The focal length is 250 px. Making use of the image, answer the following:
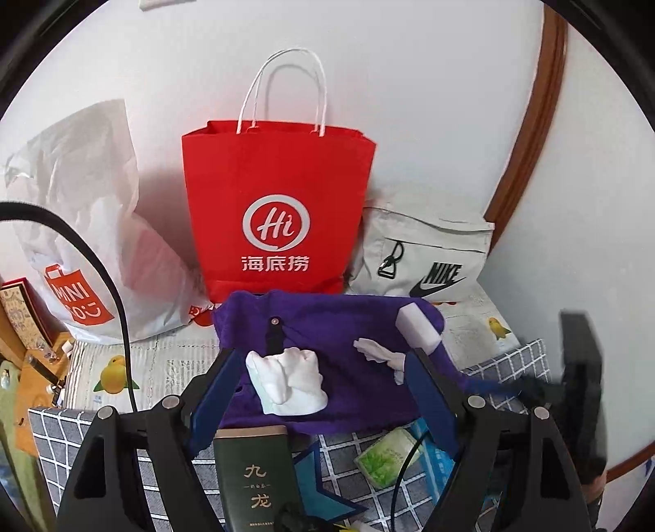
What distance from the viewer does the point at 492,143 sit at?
43.2 centimetres

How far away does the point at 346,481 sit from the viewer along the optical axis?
234 mm

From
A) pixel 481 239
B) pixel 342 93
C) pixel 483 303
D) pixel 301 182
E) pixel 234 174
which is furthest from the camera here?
pixel 483 303

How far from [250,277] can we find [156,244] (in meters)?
0.149

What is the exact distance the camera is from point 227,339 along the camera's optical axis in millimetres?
318

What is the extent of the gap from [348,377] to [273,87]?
0.434 metres

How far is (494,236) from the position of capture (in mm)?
610

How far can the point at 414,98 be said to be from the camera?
335 millimetres

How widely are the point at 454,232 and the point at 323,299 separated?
28.0 centimetres

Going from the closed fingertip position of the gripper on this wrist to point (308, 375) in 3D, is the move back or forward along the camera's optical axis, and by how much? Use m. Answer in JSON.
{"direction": "forward", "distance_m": 0.146}

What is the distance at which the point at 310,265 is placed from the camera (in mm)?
369

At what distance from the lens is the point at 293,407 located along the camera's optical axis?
0.864ft

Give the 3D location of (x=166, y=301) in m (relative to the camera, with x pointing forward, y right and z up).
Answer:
(0.299, -0.216, -0.024)

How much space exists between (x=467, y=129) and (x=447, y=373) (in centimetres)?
48.8

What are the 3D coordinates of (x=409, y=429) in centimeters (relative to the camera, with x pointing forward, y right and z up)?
(29.2, 11.9, -20.1)

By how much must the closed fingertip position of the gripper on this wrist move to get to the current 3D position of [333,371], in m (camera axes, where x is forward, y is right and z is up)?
(0.207, 0.015, -0.087)

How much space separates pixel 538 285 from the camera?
1.637 ft

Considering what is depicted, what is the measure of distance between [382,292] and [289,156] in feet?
0.904

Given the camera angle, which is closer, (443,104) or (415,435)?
(415,435)

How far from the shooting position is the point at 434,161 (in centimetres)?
44.4

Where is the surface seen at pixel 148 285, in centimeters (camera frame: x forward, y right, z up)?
(25.9, -21.7, -0.1)

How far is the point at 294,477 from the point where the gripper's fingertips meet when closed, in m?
0.166

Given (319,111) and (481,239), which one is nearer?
(319,111)

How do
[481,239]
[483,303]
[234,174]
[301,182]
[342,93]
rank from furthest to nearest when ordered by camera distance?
[483,303] > [481,239] > [342,93] > [301,182] > [234,174]

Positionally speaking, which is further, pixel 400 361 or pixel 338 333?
pixel 338 333

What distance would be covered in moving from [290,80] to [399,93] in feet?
0.614

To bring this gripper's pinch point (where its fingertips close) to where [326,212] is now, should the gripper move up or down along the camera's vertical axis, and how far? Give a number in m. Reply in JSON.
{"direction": "up", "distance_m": 0.127}
